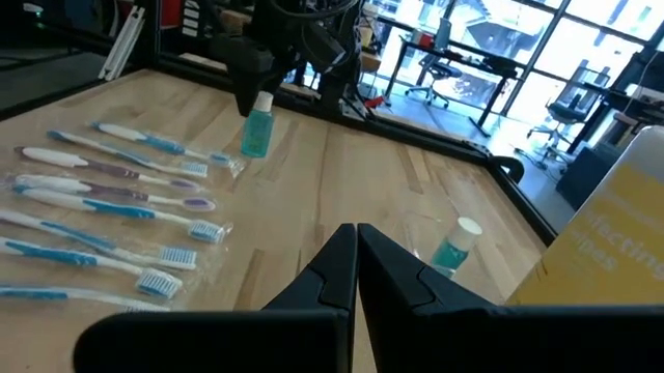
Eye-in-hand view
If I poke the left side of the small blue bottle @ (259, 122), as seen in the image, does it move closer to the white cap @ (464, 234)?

yes

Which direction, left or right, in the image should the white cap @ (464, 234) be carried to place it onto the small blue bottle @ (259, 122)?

left

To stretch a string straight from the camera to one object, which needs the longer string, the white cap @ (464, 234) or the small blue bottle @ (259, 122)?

the small blue bottle

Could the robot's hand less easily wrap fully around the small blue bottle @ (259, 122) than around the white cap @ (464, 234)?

yes

